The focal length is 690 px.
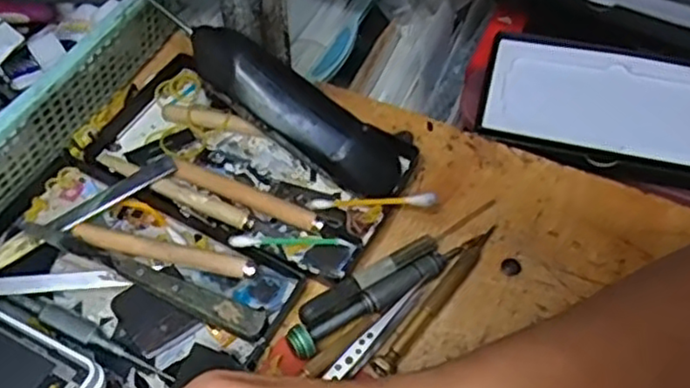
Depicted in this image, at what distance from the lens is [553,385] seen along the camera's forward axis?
0.251 metres

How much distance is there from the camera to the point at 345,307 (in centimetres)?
35.6

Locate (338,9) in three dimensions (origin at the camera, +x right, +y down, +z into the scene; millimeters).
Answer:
(-7, -175, 650)

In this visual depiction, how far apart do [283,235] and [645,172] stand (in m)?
0.232

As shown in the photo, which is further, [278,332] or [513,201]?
[513,201]

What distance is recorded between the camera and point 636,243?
38.8cm

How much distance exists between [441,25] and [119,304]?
0.320 metres

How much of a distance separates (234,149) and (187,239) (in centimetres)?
6.9

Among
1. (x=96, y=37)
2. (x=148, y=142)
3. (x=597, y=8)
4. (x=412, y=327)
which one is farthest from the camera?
(x=597, y=8)

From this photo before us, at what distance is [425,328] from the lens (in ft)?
1.178

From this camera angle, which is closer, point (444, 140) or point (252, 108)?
point (252, 108)

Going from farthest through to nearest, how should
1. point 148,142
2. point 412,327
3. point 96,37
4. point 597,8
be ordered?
1. point 597,8
2. point 148,142
3. point 96,37
4. point 412,327

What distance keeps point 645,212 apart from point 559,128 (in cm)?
8.3

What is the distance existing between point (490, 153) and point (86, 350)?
25.7cm

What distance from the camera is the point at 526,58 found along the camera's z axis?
0.487 meters

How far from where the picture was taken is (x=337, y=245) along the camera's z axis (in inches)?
15.20

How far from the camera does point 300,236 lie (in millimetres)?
389

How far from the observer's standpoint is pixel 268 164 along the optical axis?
0.423 meters

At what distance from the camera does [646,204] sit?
403 mm

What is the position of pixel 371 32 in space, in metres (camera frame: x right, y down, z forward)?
(0.027, -0.166, 0.706)

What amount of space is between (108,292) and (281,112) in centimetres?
13.6

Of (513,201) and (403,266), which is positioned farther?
(513,201)

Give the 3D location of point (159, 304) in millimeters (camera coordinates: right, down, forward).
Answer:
(-98, 59, 364)
